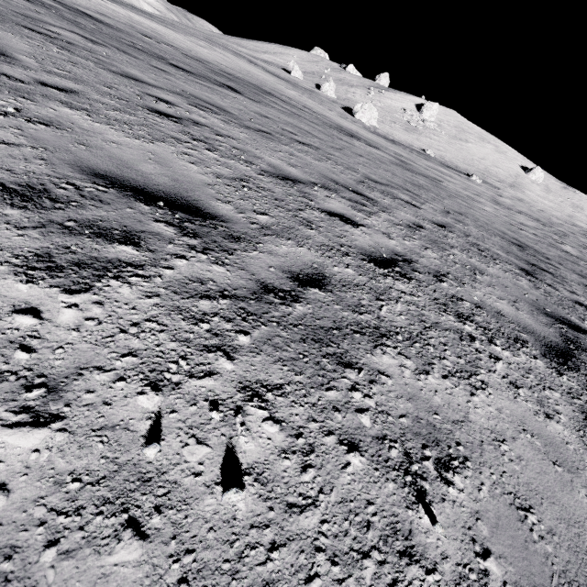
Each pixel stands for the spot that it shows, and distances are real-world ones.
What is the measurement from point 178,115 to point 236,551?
5.78 meters

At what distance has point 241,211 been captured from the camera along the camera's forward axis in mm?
2924

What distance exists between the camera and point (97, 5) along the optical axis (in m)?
16.7

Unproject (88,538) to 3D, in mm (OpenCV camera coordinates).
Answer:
(-585, 700, 837)

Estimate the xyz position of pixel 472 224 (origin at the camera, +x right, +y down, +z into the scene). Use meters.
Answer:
(5.55, -2.14, 9.09)

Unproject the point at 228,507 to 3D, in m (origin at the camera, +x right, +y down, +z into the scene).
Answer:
(-0.22, 0.73, 1.00)

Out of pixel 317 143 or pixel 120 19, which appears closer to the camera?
pixel 317 143

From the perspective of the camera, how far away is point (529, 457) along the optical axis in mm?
1745

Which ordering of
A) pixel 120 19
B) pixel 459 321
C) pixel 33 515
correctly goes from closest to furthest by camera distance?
pixel 33 515 → pixel 459 321 → pixel 120 19

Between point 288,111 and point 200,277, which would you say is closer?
point 200,277

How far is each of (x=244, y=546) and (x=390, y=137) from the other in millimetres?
43292

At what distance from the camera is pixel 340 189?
5332 millimetres

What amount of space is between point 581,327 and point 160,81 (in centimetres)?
949

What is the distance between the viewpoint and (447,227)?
682cm

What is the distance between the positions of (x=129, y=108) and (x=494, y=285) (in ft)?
19.4

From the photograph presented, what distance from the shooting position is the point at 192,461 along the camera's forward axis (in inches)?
42.0

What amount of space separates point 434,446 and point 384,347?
676mm

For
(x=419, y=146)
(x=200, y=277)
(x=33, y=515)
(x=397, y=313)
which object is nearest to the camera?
(x=33, y=515)

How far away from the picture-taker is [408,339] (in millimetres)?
2240

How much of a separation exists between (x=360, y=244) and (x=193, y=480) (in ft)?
9.95

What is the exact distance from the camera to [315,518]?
1.06 m

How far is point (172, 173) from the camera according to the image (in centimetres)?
300

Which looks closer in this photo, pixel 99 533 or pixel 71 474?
pixel 99 533
